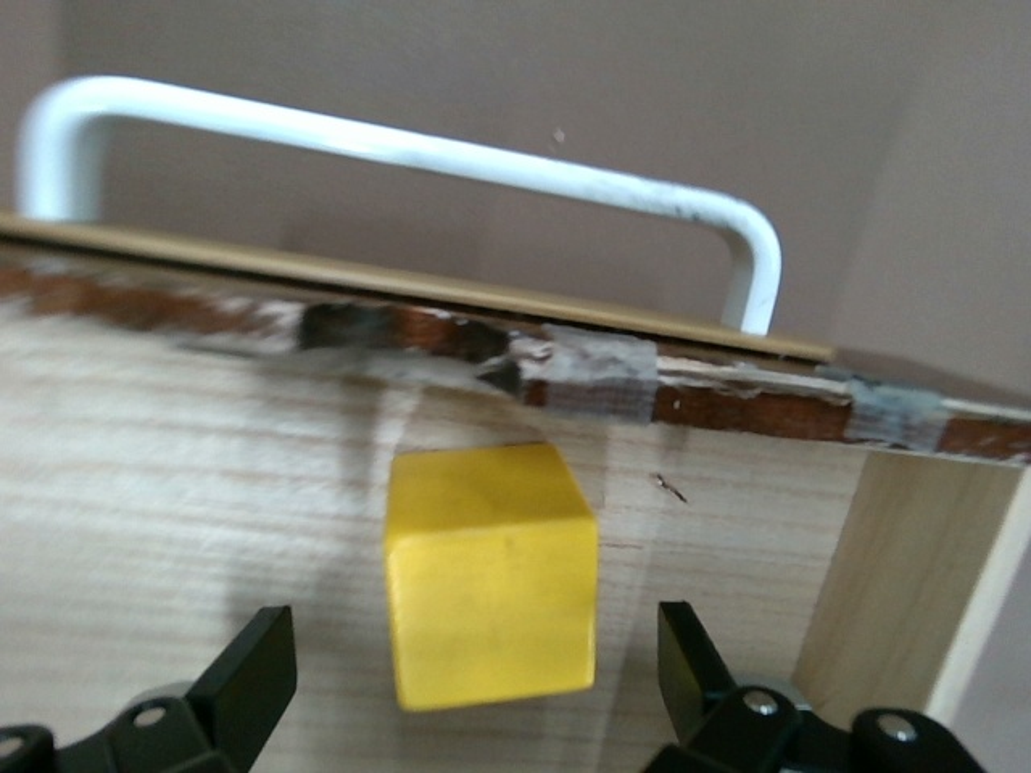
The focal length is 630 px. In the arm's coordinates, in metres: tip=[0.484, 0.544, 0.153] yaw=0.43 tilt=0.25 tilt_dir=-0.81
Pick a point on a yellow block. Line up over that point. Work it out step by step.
Yellow block: pixel (492, 572)
Spot straight below the gripper: (478, 615)
Offset right in the image ≈ 0.003 m
Offset up in the image ≈ 0.031 m
Image right, in the arm's axes = (cos(yaw), sin(yaw)) = (cos(0.43), sin(0.43)) = (0.909, 0.417)
Image up, in the arm's axes = (-sin(yaw), cos(yaw)) = (-0.417, 0.909)
Move = offset right × image right + offset up × image up = 0.003 × (0.909, 0.417) + 0.031 × (-0.417, 0.909) = (-0.010, 0.029) m
Target = tip + move = (0.484, 0.544) + (-0.010, 0.029) = (0.474, 0.573) m
Length of the move = √((-0.010)² + 0.029²) = 0.031 m
Lined up before moving (within 0.02 m)? 0.031 ≥ 0.02, so no
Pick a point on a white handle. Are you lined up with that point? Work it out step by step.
White handle: pixel (403, 153)
Spot straight below the gripper: (478, 615)
Offset right in the image ≈ -0.011 m
Offset up in the image ≈ 0.114 m
Image right, in the arm's axes = (cos(yaw), sin(yaw)) = (cos(0.43), sin(0.43)) = (0.909, 0.417)
Image up, in the arm's axes = (-sin(yaw), cos(yaw)) = (-0.417, 0.909)
Move = offset right × image right + offset up × image up = -0.011 × (0.909, 0.417) + 0.114 × (-0.417, 0.909) = (-0.058, 0.099) m
Target = tip + move = (0.484, 0.544) + (-0.058, 0.099) = (0.426, 0.643) m
Length of the move = √((-0.058)² + 0.099²) = 0.115 m
Lined up (within 0.02 m)? 0.115 ≥ 0.02, so no
